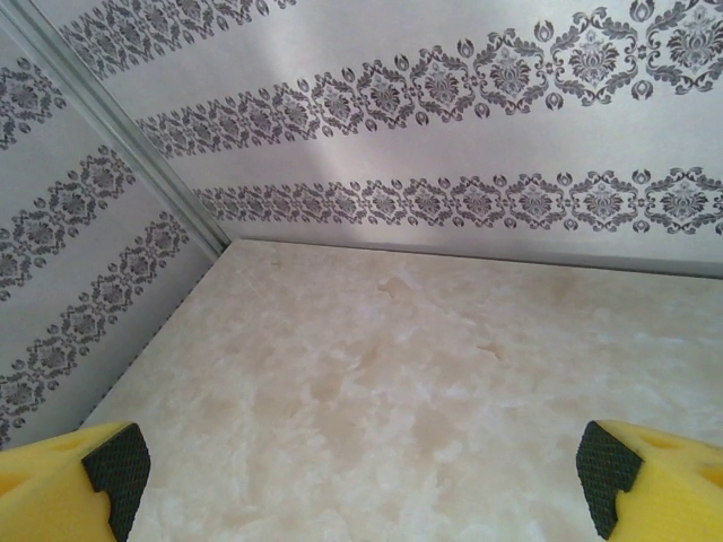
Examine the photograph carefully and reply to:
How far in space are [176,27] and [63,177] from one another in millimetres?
295

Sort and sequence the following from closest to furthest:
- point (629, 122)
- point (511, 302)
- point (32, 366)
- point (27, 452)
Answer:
point (27, 452) → point (629, 122) → point (511, 302) → point (32, 366)

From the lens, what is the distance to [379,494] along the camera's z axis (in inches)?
14.86

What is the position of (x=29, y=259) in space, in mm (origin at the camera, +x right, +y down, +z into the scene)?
(-452, -23, 599)

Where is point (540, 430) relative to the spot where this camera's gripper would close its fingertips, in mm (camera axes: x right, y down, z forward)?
(144, 90, 265)

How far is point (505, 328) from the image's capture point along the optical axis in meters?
0.435

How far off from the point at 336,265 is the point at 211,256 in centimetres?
32.0

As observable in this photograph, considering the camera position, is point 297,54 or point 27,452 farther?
point 297,54

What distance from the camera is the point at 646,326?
0.378 meters

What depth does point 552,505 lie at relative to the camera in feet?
1.048

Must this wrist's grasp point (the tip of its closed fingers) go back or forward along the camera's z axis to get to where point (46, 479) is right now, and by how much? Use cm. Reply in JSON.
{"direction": "back", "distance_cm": 2.7}

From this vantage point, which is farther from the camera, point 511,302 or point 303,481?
point 511,302

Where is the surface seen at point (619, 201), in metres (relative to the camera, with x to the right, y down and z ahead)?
(0.228, -0.066, 0.390)

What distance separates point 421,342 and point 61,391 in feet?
1.786

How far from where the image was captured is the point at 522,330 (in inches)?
16.79

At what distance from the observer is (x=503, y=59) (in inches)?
13.50

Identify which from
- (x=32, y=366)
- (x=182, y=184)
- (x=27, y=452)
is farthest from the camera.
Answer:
(x=182, y=184)

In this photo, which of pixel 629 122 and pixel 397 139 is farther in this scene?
pixel 397 139

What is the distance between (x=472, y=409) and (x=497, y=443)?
0.037 m

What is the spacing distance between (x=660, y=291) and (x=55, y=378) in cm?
76.3

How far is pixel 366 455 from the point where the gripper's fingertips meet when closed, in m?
0.339

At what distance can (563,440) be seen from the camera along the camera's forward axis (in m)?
0.346

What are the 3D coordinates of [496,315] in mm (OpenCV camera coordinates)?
(136, 40, 450)

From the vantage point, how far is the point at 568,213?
0.425 metres

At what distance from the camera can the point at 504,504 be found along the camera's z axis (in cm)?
33.3

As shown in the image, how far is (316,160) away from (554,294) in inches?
12.11

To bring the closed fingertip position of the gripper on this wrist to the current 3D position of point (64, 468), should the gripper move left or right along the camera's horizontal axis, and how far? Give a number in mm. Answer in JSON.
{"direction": "left", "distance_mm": 48}
